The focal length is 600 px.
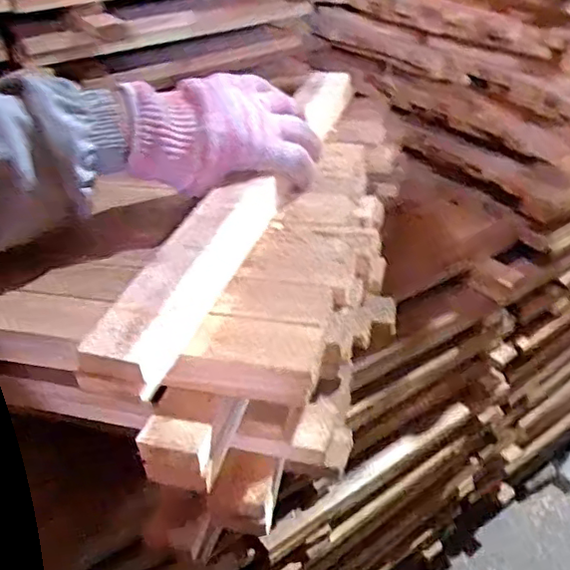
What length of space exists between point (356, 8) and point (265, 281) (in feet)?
2.610

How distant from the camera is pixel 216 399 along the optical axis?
0.385 m

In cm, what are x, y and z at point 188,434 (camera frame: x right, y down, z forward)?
(-5.8, 9.0, 36.0)

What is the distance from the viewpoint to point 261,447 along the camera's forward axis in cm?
42.3

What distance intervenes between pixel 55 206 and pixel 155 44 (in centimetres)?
55.5

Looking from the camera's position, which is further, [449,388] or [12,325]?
[449,388]

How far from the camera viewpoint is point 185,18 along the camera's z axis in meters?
0.916

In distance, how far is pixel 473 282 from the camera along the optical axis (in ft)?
2.795

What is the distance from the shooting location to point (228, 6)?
964 mm

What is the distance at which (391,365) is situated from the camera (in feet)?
2.573

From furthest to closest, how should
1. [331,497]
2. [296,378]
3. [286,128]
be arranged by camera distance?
[331,497] > [286,128] > [296,378]

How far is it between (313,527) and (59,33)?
0.748 meters

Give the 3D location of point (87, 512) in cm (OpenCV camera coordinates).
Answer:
(-21.6, 24.8, 65.6)

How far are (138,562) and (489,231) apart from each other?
639mm

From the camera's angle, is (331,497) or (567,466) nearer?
(331,497)

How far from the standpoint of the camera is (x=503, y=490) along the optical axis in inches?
49.89

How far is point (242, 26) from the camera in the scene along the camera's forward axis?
99.6 centimetres

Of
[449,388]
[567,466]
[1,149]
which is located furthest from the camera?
[567,466]

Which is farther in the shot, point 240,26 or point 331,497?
point 240,26

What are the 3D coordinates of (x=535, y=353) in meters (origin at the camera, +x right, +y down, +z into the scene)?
(0.437, 0.119, 1.049)

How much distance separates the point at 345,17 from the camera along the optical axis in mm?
1061

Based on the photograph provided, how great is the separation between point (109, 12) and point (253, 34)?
0.263 metres

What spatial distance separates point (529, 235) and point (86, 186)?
0.674 meters
